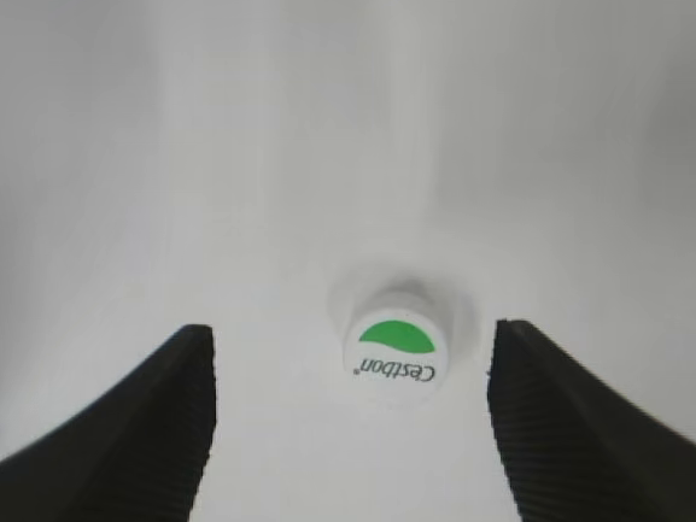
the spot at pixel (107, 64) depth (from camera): 163 millimeters.
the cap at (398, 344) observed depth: 164 millimeters.
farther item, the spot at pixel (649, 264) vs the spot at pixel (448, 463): The spot at pixel (448, 463).
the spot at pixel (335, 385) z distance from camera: 178 millimeters.
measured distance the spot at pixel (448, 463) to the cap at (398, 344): 44 millimeters.
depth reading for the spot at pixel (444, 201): 159 millimeters.
